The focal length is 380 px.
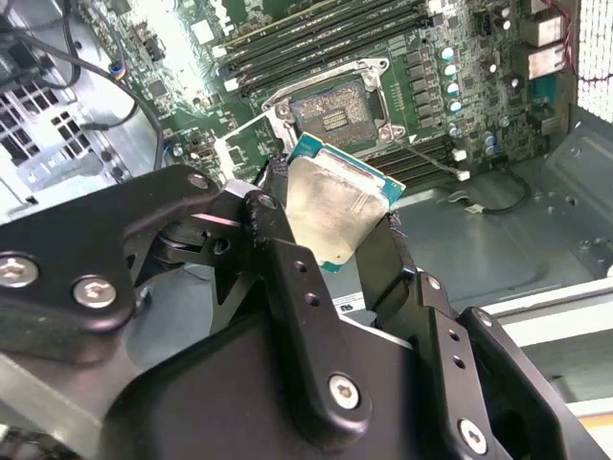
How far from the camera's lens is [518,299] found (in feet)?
0.71

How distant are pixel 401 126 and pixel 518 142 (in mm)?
101

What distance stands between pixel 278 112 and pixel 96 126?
0.16 meters

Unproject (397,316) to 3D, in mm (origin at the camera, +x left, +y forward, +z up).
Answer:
(-28, 114, -26)

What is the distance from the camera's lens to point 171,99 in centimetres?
30.0

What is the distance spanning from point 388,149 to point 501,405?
0.25 m

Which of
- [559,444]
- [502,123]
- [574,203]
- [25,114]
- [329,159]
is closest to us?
[559,444]

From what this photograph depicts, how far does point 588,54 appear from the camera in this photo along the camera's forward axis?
0.23m

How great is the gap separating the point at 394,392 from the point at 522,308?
0.18m

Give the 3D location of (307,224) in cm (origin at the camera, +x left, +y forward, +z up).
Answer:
(-0.1, 15.3, 0.1)

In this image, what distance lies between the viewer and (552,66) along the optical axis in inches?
9.96

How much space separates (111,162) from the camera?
1.129 feet

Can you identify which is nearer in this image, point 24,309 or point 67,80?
point 24,309

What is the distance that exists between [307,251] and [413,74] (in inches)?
9.26

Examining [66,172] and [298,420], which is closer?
[298,420]

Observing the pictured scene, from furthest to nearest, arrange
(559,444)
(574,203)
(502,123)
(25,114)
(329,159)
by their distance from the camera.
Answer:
(502,123) → (25,114) → (574,203) → (329,159) → (559,444)

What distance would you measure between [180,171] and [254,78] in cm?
20.8

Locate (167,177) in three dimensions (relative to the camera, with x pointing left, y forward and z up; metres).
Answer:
(0.035, 0.098, 0.013)

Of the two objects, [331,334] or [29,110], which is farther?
[29,110]

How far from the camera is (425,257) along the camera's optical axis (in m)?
0.28

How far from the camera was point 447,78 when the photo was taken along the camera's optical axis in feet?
0.94

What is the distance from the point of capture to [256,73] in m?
0.28

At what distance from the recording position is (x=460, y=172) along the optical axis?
0.32 meters
